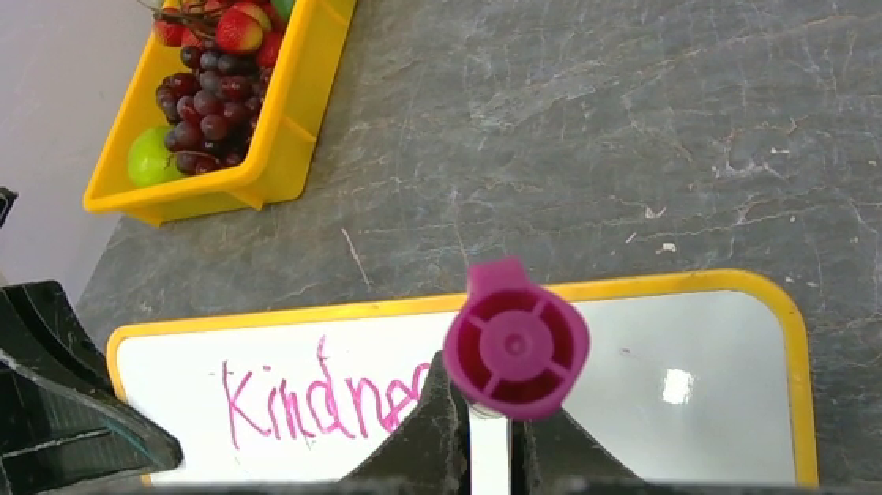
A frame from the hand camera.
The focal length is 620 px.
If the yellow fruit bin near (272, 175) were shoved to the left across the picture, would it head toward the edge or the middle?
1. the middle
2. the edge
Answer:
2. the edge
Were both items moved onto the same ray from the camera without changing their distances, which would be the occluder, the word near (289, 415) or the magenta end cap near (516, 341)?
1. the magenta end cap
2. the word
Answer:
1. the magenta end cap
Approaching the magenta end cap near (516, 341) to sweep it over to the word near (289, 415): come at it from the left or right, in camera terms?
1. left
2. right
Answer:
2. right
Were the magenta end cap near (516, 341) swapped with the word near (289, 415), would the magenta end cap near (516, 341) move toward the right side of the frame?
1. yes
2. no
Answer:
2. no
